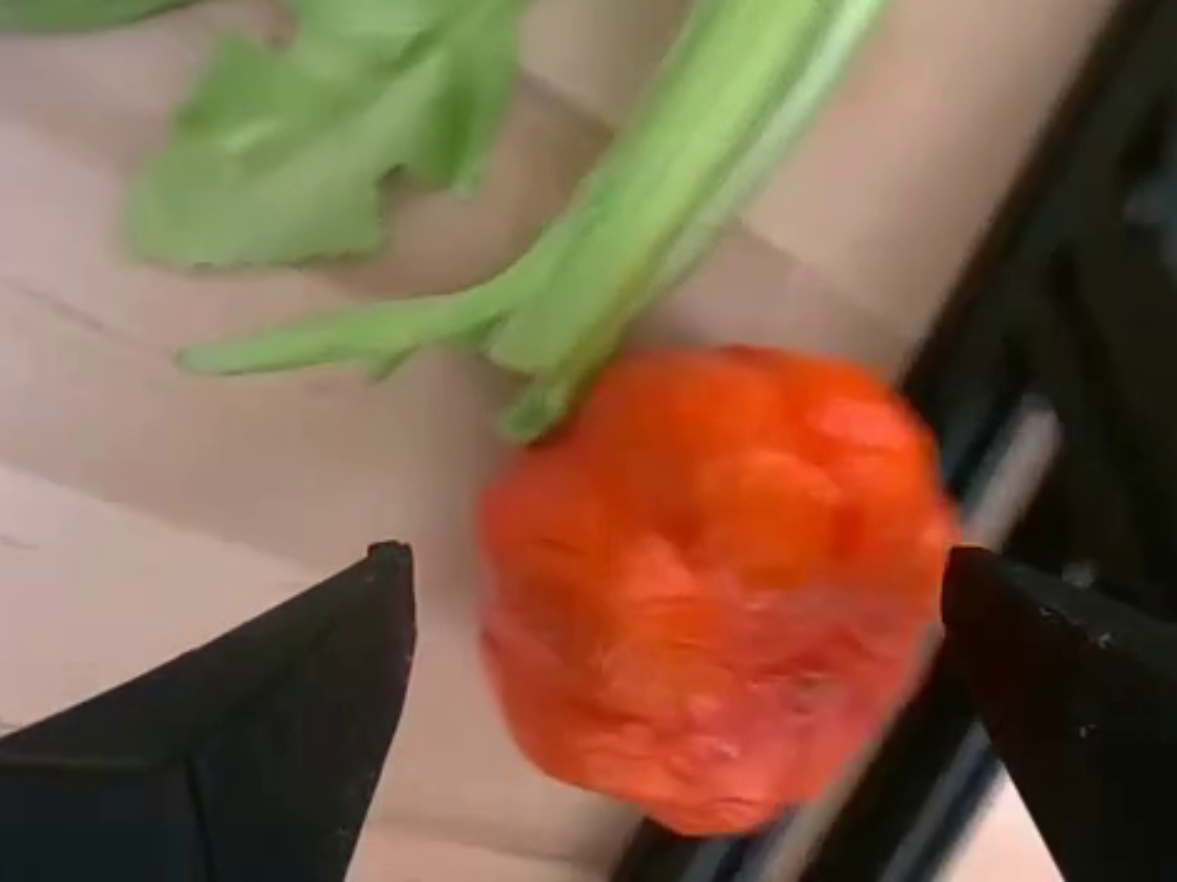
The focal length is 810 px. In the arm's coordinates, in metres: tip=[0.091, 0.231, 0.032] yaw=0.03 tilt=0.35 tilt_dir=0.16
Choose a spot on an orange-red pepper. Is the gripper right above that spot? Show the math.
Orange-red pepper: pixel (703, 583)
Spot straight below the gripper: (683, 560)
Gap right in the image ≈ 0.003 m
Gap up in the image ≈ -0.004 m
Image right, in the arm's axes = (cos(yaw), sin(yaw)) = (cos(0.03), sin(0.03)) = (1.000, 0.030)
Image up, in the arm's axes = (-sin(yaw), cos(yaw)) = (-0.030, 1.000)
Move = gap right × image right + gap up × image up = 0.003 × (1.000, 0.030) + (-0.004) × (-0.030, 1.000) = (0.003, -0.004) m
Goal = tip + move = (0.091, 0.231) + (0.003, -0.004) = (0.094, 0.227) m
Distance to move = √(0.003² + (-0.004)²) = 0.005 m
Lined up (within 0.02 m)? 0.005 < 0.02, so yes
